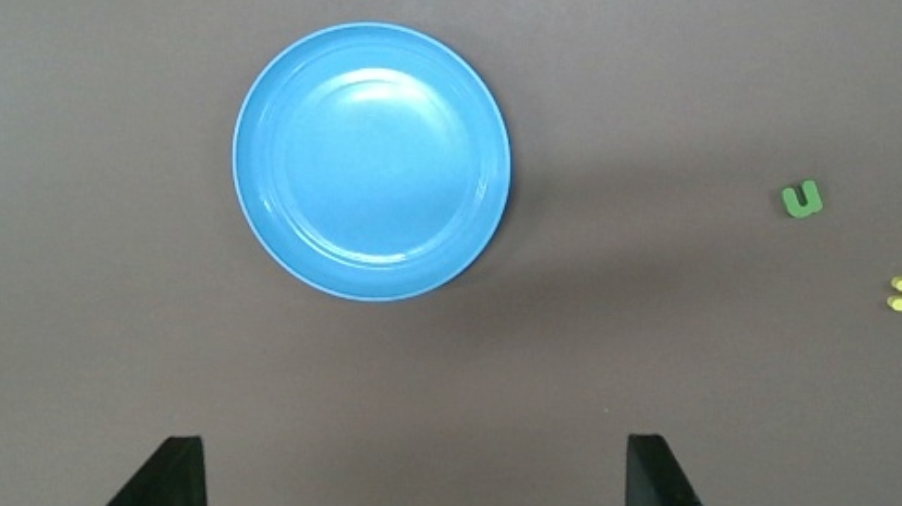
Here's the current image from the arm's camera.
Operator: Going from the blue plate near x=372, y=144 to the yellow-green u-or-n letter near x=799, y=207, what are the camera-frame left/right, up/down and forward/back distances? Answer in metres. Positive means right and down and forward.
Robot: (0.30, 0.05, -0.02)
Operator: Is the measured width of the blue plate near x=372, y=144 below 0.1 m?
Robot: no
